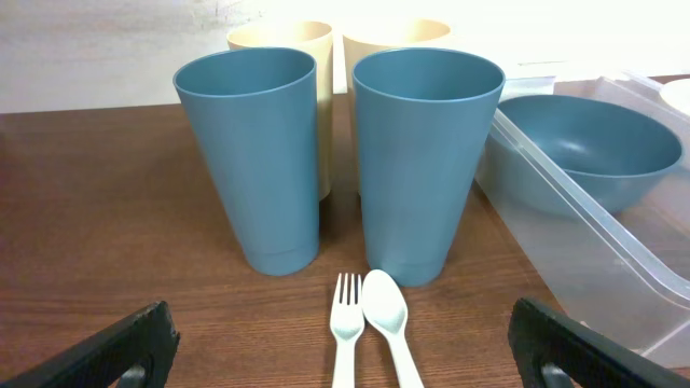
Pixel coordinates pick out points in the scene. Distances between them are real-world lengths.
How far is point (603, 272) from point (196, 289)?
298mm

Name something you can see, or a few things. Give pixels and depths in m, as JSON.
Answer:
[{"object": "bowl", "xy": [588, 141], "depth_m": 0.400}, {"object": "container", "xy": [604, 248], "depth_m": 0.206}]

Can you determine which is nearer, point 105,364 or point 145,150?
point 105,364

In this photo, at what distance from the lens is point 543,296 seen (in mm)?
277

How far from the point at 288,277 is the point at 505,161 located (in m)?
0.21

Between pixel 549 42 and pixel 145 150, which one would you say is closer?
pixel 145 150

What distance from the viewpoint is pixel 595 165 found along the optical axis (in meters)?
0.39

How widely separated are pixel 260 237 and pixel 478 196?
23.5 cm

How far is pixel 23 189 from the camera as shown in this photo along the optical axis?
416mm

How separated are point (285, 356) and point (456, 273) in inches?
6.09

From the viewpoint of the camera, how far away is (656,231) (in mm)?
329

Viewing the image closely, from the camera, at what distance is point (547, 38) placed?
0.57m

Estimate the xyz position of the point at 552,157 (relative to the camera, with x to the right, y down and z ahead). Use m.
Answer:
(0.240, -0.043, 0.405)

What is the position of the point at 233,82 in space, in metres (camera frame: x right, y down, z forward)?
(-0.085, -0.084, 0.261)

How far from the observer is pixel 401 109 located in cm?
18.4

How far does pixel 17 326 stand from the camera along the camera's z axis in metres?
0.27

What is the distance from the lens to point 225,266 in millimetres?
313

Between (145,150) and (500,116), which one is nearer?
(500,116)
